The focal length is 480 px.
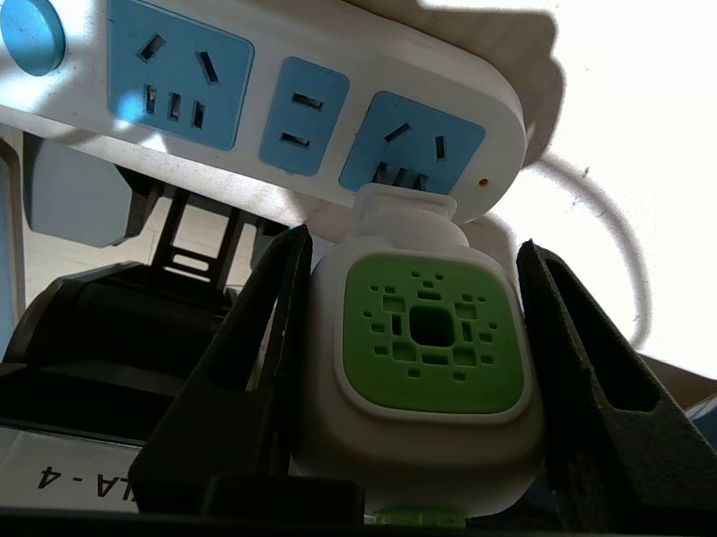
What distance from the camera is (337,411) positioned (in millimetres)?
81

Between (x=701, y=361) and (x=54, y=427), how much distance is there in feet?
1.25

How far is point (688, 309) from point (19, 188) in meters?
1.31

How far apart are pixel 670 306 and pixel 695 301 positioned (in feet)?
0.04

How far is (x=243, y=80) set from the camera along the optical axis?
0.456ft

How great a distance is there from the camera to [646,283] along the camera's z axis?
227 millimetres

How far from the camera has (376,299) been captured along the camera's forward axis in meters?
0.09

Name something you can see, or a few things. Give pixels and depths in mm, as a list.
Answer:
- blue button [32, 25]: 130 mm
- strip [267, 67]: 136 mm

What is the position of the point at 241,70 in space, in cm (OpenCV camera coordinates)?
(-3.3, -5.6, 13.7)

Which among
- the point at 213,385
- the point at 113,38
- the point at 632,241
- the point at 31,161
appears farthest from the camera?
the point at 31,161

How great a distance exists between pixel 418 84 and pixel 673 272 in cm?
16.5

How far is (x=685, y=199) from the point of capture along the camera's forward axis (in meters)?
0.19

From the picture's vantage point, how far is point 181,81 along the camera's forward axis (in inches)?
5.53

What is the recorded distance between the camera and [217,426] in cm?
6.8

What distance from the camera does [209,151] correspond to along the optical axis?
0.16 metres

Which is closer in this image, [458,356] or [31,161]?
[458,356]

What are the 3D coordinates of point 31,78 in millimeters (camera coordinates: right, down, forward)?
(-96, -56, 145)

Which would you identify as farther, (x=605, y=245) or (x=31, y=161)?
(x=31, y=161)
